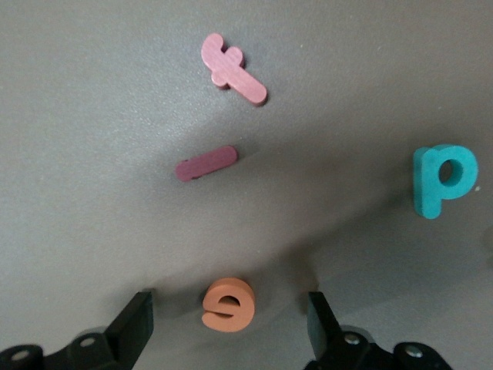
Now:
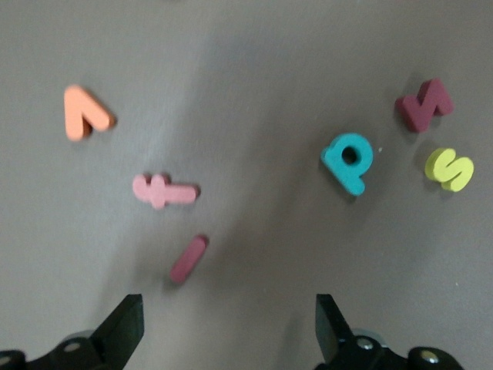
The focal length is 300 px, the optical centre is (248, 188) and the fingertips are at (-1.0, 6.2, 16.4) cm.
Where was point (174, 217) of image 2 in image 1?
[221, 109]
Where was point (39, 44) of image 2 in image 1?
out of view
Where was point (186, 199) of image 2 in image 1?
[249, 97]
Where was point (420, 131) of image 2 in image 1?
out of view
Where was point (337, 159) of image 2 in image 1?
[433, 166]
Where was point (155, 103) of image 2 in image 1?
out of view
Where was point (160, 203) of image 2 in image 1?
[220, 82]
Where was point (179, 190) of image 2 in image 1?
[251, 81]
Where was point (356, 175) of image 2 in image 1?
[439, 196]
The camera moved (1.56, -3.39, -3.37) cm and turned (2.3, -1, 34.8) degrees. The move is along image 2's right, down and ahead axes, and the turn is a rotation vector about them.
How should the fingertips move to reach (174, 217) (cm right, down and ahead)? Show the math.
In image 1: (221, 109)
Lens distortion: small
Without the rotation = (221, 109) rotated by (-2.3, 1, -34.8) degrees = (190, 149)
Disparity in y = 149 − 217 = -68 px
Pixels from centre = 149 − 188 = -39 px
Depth = (focal length × move down − pixels from centre × move ahead) / disparity = (300 × (-3.39) − (-39) × (-3.37)) / (-68) = (-1017 − 131.43) / (-68) = -1148.43 / (-68) = 16.9 cm
Right of the camera = (x − centre x) × depth / focal length = (174 − 248) × 16.9 / 300 = -4.2 cm
Down from the camera = (y − centre y) × depth / focal length = (217 − 188) × 16.9 / 300 = 1.6 cm
From the fingertips = (right, down, depth) − fingertips = (-4.2, 1.6, 16.9) − (-1.0, 6.2, 16.4) = (-3.2, -4.6, 0.5) cm
Between the fingers? no
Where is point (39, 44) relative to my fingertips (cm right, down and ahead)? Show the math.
In image 1: out of view, so can't triangulate
Estimated depth ≈ 15.0 cm
Right of the camera ≈ -10.6 cm
Down from the camera ≈ -7.3 cm
From the fingertips = (right, down, depth) − fingertips = (-10.6, -7.3, 15.0) − (-1.0, 6.2, 16.4) = (-9.6, -13.5, -1.4) cm
Between the fingers? no
